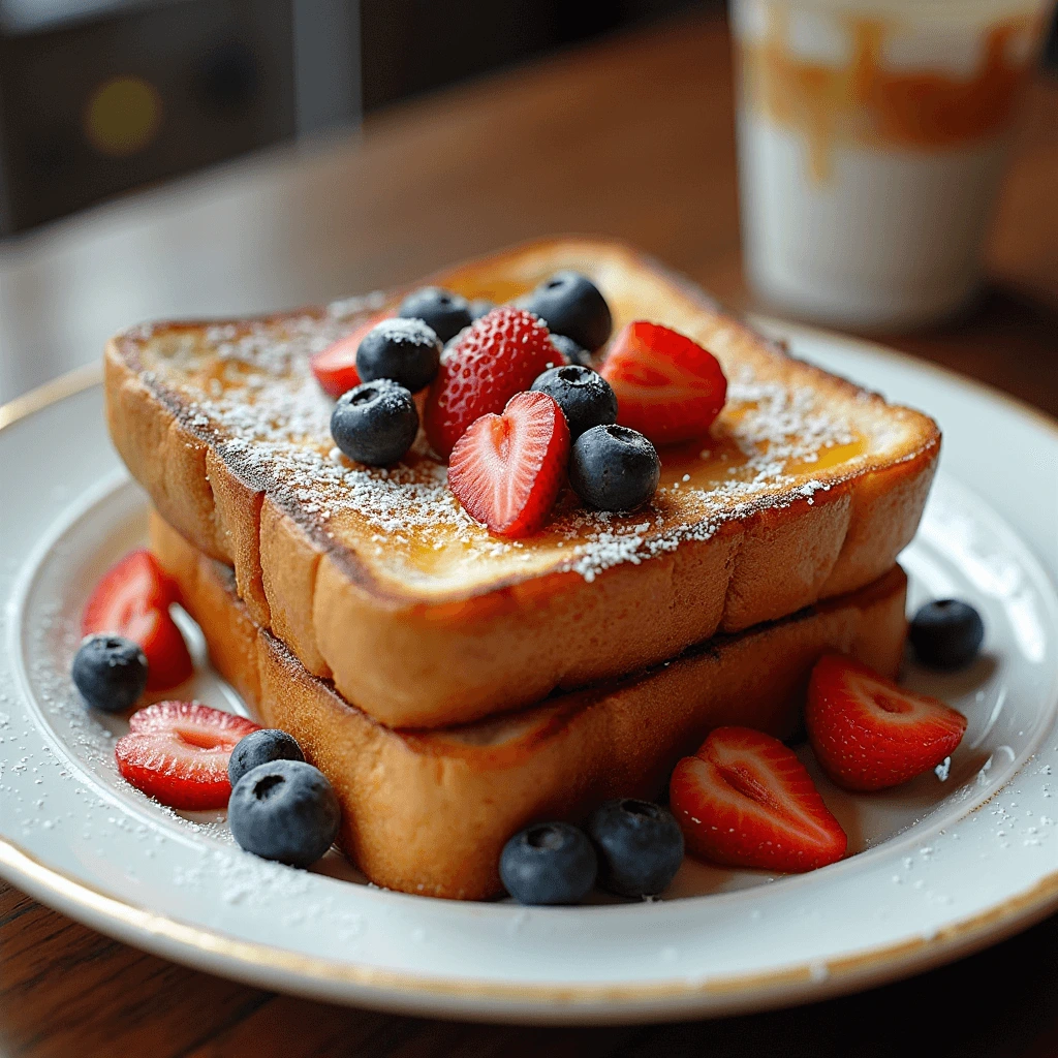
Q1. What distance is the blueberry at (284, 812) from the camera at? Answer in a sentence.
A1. The blueberry at (284, 812) sits 32.8 cm from the camera.

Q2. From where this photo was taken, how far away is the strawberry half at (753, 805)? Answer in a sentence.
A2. The strawberry half at (753, 805) has a depth from the camera of 34.1 cm.

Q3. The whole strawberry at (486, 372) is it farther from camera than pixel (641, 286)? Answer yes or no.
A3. No

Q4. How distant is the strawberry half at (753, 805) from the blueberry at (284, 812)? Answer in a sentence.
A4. The strawberry half at (753, 805) lies at a distance from the blueberry at (284, 812) of about 7.7 cm.

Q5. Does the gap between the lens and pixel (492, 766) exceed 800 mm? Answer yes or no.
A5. No

